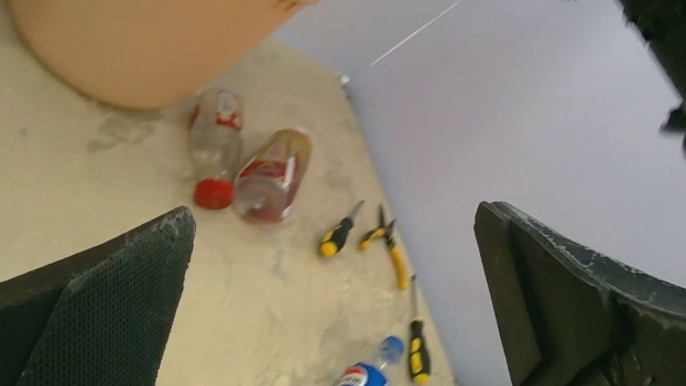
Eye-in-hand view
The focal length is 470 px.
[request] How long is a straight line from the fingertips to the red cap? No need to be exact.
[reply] 0.39 m
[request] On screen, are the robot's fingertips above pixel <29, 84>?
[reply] no
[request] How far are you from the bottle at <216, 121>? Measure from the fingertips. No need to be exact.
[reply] 0.43 m
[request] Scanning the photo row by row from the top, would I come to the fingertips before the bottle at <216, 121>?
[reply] no
